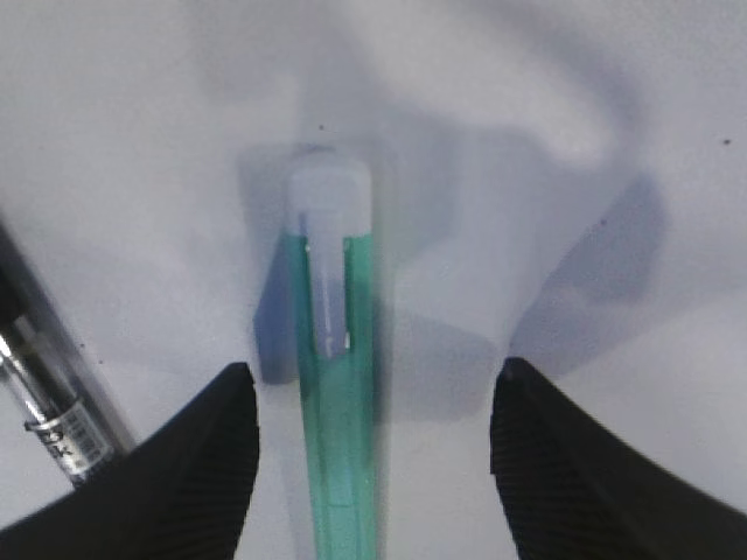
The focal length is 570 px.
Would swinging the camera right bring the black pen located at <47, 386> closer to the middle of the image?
No.
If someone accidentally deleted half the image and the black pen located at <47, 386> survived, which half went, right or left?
Right.
